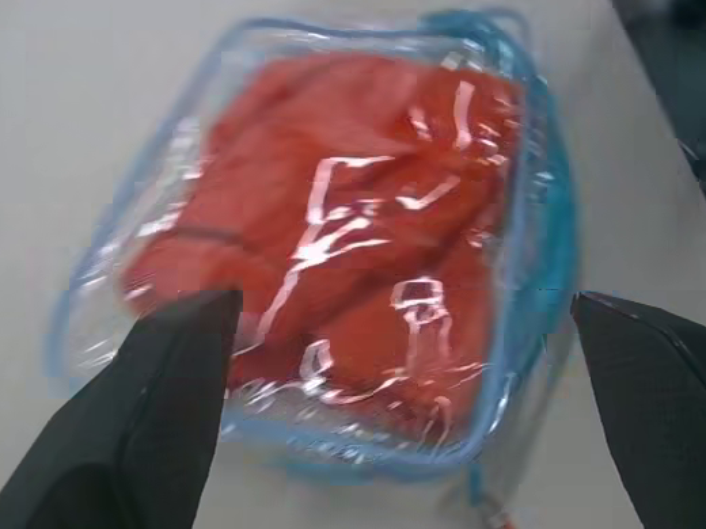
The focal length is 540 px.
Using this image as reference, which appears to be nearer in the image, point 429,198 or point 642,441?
point 642,441

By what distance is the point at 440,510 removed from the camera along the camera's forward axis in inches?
7.43

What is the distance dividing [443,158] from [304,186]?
57 mm

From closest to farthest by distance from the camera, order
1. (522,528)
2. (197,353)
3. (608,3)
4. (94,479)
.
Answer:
(94,479), (197,353), (522,528), (608,3)

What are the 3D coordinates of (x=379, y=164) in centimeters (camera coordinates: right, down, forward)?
(1.1, -4.0, 21.6)

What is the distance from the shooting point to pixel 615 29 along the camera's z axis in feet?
1.089

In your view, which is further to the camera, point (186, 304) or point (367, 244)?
point (367, 244)

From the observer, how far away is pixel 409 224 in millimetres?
203

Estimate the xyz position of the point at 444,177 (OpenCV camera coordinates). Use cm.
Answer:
(3.6, -3.5, 21.3)

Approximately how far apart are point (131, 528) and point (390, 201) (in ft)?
0.531

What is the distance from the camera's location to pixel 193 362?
0.077m

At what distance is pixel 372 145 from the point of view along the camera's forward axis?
8.65 inches

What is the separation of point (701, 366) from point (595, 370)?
1.02 inches

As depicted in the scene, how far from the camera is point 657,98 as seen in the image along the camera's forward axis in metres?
0.305

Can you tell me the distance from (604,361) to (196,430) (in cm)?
6.6

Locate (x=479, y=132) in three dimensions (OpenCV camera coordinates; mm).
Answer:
(53, -56, 223)

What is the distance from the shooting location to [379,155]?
21.7 cm

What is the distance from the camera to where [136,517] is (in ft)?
0.201

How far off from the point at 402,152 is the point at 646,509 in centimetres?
16.6

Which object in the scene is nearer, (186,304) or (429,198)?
(186,304)

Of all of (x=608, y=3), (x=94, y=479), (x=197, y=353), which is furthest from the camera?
(x=608, y=3)

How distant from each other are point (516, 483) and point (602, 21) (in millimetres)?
294

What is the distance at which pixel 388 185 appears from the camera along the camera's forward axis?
0.212 meters
